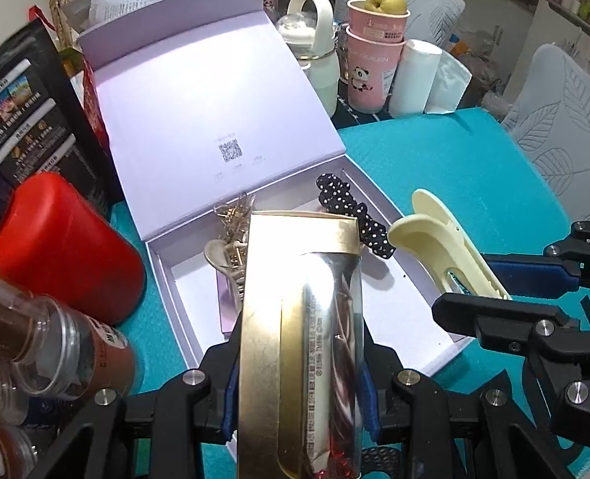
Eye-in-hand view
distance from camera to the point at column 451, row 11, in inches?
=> 15.3 in
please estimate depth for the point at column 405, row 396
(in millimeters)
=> 71 mm
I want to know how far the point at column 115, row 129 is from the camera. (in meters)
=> 0.254 m
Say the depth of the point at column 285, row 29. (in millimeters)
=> 305 mm
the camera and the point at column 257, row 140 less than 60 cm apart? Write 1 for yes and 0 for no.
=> 1
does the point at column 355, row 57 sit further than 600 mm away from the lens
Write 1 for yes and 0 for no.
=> 0
